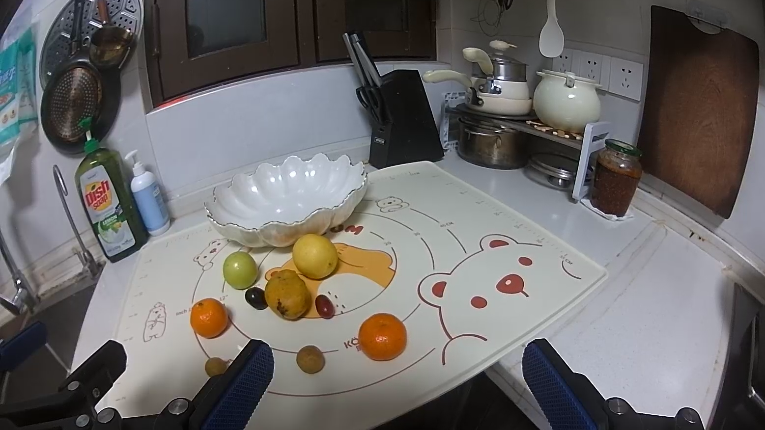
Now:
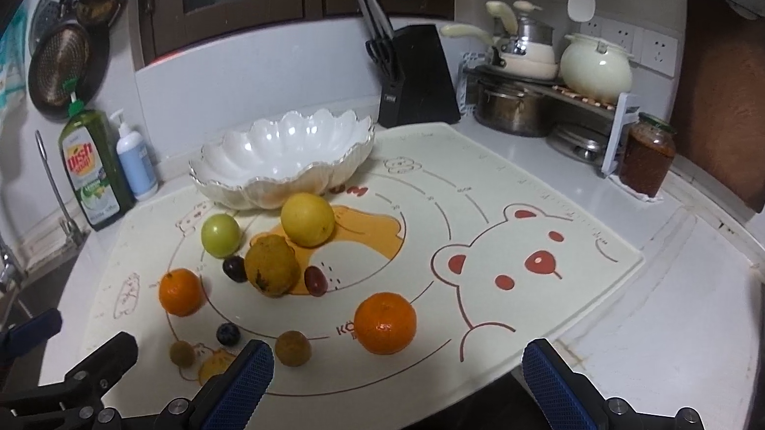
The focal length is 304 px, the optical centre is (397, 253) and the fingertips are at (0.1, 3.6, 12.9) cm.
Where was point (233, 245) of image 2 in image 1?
[251, 278]
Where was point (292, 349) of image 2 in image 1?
[311, 359]
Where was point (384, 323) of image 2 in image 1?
[382, 336]
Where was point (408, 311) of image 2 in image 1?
[400, 327]
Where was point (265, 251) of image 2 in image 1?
[282, 284]
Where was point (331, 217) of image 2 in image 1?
[334, 253]
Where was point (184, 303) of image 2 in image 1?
[215, 326]
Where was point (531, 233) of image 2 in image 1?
[503, 259]
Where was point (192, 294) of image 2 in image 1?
[221, 319]
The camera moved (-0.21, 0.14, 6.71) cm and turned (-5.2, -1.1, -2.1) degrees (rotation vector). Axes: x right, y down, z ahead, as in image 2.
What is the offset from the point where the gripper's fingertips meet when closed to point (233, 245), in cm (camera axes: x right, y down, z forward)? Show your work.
Match in image 1: (251, 278)
Lens distortion: too large to triangulate
Estimated depth ≈ 29.6 cm
Right of the camera ≈ -17.8 cm
Down from the camera ≈ -0.9 cm
Offset = (right, down, depth) − fingertips = (-17.8, -0.9, 29.6) − (0.1, 3.6, 12.9) = (-17.9, -4.5, 16.7) cm
Would closing now pinch that exact spot? no
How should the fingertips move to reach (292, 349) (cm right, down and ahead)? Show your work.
Match in image 1: (311, 359)
Lens distortion: small
Without the rotation = (311, 359) rotated by (5.2, 1.1, 2.1) degrees = (316, 325)
Shift in x = 316 − 292 = 24 px
Pixels from centre = 316 − 397 = -81 px
Depth = (focal length × move right − pixels from centre × move ahead) ÷ shift = (304 × (-0.21) − (-81) × 6.71) ÷ 24 = (-63.84 − (-543.51)) ÷ 24 = 479.67 ÷ 24 = 20.0 cm
Right of the camera ≈ -7.5 cm
Down from the camera ≈ 6.9 cm
Offset = (right, down, depth) − fingertips = (-7.5, 6.9, 20.0) − (0.1, 3.6, 12.9) = (-7.6, 3.3, 7.1) cm
Would closing now pinch that exact spot? no
